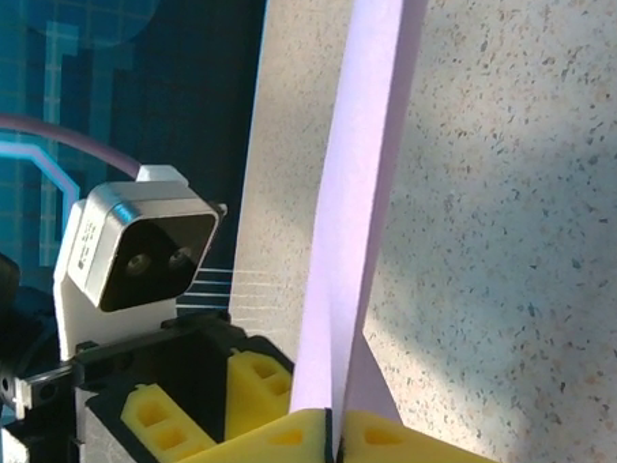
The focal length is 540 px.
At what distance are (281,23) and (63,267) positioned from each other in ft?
1.473

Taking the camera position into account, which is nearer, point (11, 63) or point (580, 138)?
point (580, 138)

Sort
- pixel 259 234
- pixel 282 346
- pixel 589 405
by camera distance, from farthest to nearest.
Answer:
pixel 259 234 → pixel 282 346 → pixel 589 405

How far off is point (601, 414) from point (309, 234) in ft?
0.967

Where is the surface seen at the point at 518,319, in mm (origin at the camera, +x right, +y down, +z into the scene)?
(81, 34, 202)

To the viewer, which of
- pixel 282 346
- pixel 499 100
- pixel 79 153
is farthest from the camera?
pixel 79 153

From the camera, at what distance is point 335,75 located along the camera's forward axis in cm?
40.6

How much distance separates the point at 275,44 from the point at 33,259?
404 millimetres

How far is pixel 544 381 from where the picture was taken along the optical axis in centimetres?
18.7

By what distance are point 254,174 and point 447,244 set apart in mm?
419

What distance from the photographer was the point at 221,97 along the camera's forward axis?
696 mm

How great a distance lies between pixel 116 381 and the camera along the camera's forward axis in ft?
0.613

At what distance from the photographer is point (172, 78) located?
2.211 ft

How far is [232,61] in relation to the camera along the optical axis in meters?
0.689

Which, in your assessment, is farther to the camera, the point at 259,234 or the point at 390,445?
the point at 259,234

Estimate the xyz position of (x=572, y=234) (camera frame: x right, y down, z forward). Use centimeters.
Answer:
(9.1, 0.1, 18.0)

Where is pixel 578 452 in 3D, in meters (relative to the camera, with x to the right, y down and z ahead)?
(0.089, 0.073, 0.170)

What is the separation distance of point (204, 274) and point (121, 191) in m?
0.561

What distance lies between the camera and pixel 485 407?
215mm

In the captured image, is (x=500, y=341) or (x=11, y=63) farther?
(x=11, y=63)

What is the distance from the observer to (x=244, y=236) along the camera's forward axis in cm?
66.9

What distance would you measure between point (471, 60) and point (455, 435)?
0.556 ft

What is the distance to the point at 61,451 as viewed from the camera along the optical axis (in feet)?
0.626
